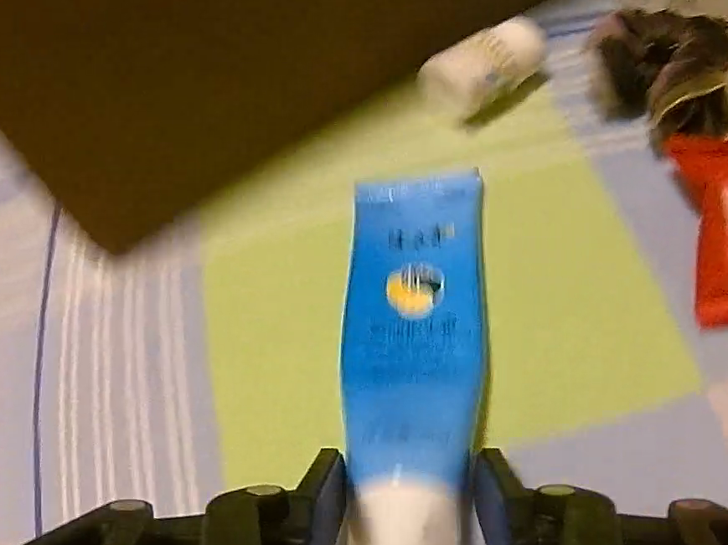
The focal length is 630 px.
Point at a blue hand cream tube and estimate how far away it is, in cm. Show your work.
Location: (411, 349)
Endpoints: (341, 377), (483, 377)
Size in the image = 483 - 341 = 142 px
Physical size ≈ 3.9 cm
Distance from the camera = focal length · physical size / size in the image = 630 · 3.9 / 142 = 17.3 cm
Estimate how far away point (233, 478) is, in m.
0.179
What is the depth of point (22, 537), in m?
0.173
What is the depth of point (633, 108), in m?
0.229
